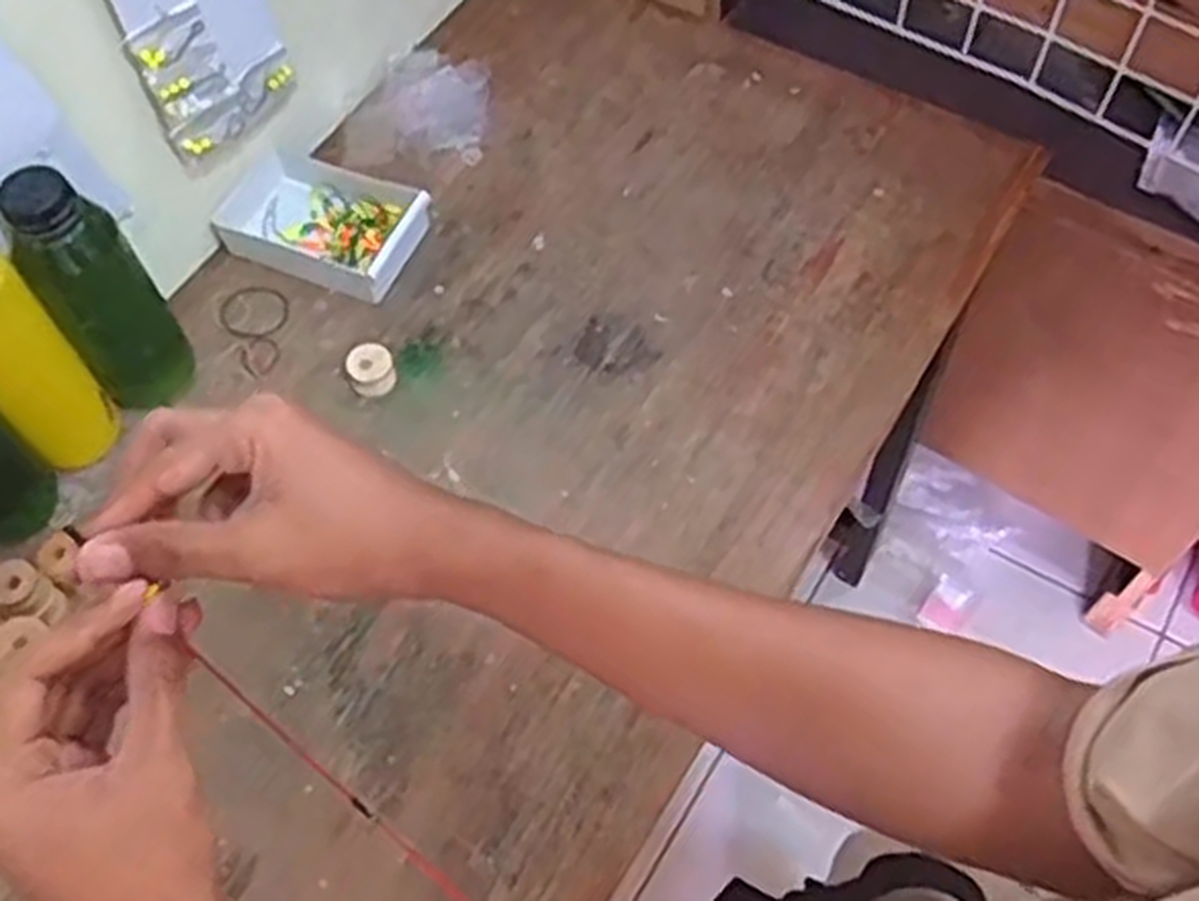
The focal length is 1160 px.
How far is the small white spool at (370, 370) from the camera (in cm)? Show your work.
Edge pixels: (370, 342), (370, 398)
Physical size: about 3.8 cm
Size in the image = 398 - 342 = 56 px
Depth = focal length * physical size / size in the image = 1160 * 3.8 / 56 = 78.7 cm
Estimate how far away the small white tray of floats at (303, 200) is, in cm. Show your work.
Edge pixels: (229, 194), (414, 253)
Physical size: about 14.4 cm
Size in the image = sqrt((414 - 229)^2 + (253 - 194)^2) = 194 px
Depth = focal length * physical size / size in the image = 1160 * 14.4 / 194 = 86.1 cm
